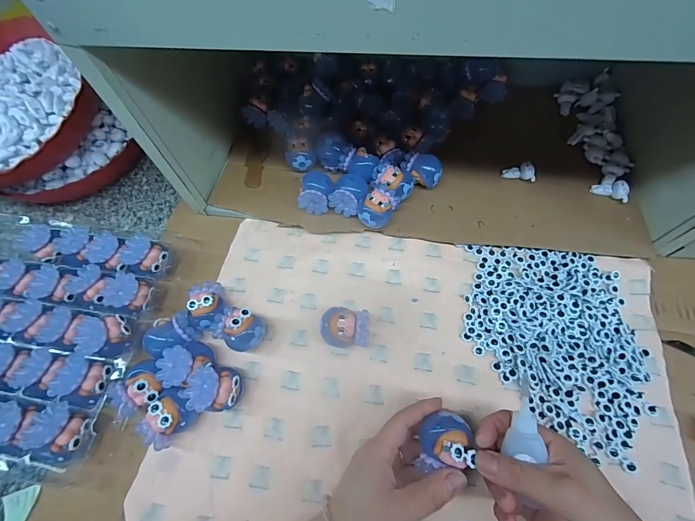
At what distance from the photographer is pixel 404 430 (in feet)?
0.825

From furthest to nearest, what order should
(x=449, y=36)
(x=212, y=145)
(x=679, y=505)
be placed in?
(x=212, y=145) → (x=679, y=505) → (x=449, y=36)

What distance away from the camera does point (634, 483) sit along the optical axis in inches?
10.53

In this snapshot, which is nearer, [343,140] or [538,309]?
[538,309]

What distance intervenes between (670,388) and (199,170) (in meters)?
0.563

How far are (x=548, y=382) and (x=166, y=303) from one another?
0.421 meters

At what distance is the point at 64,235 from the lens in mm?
366

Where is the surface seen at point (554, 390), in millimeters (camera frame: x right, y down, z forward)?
(201, 126, 300)

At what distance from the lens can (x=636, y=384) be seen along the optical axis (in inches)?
11.68

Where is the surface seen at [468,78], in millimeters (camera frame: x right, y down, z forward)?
(175, -261, 444)

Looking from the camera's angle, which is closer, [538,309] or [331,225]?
[538,309]

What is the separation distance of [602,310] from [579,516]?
0.662 feet

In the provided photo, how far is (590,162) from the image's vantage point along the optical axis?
401mm

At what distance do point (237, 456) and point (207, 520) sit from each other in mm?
52

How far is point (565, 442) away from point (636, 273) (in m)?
0.230

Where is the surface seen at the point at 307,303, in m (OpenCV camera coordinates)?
(-0.046, 0.050, 0.359)

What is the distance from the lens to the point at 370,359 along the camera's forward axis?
1.069ft

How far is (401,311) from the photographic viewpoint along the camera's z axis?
34.8 centimetres

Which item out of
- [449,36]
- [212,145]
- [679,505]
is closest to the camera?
[449,36]

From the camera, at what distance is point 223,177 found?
0.426 metres

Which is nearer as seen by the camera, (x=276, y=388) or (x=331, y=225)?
(x=276, y=388)

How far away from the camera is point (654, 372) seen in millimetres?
305

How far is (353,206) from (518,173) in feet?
0.729
